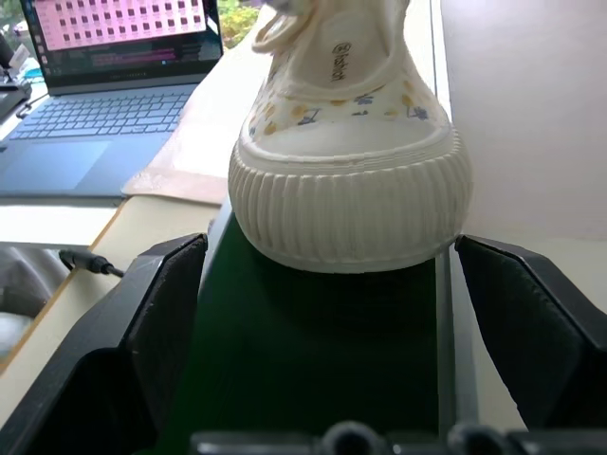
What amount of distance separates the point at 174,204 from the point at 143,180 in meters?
0.04

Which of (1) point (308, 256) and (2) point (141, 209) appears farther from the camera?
(2) point (141, 209)

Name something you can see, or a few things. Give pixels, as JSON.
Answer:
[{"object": "green conveyor belt", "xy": [312, 360]}]

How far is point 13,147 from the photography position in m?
0.56

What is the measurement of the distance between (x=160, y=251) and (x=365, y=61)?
78mm

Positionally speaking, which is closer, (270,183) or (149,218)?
(270,183)

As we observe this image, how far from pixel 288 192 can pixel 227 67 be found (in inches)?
13.10

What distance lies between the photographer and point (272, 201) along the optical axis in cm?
10.5

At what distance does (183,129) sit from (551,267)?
1.010ft

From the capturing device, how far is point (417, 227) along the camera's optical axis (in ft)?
0.32

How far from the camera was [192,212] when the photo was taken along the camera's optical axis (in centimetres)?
25.6

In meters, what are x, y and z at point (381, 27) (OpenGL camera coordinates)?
(0.023, 0.058, -0.108)

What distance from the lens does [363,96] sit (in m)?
0.11

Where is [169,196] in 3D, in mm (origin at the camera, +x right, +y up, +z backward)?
(-95, 23, -268)

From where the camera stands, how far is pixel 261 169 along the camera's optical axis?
0.345ft

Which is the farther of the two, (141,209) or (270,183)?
(141,209)

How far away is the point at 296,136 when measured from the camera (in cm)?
10.6

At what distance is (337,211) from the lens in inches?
3.86
